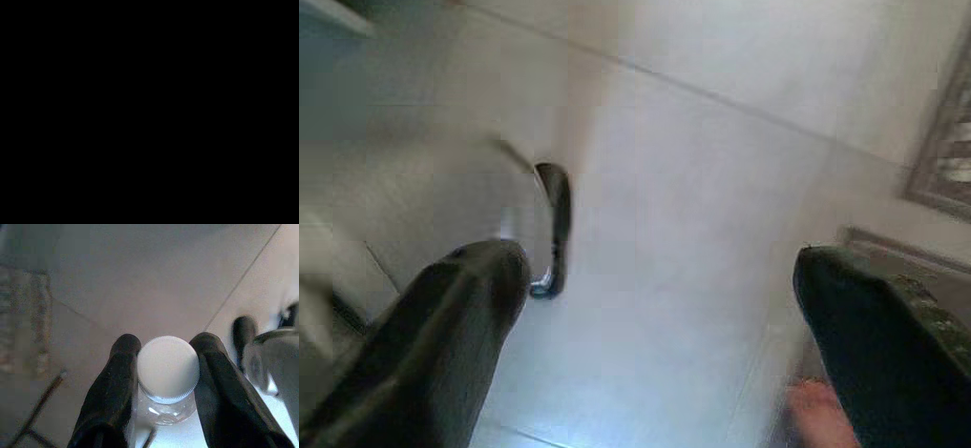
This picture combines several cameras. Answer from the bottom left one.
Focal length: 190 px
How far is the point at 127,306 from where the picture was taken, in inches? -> 24.8 inches
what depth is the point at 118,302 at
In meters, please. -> 0.633 meters
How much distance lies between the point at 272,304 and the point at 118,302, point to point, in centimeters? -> 46.9 centimeters
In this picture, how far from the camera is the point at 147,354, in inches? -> 3.3 inches
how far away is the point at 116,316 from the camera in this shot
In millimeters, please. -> 645 millimeters
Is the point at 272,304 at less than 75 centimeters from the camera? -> Yep
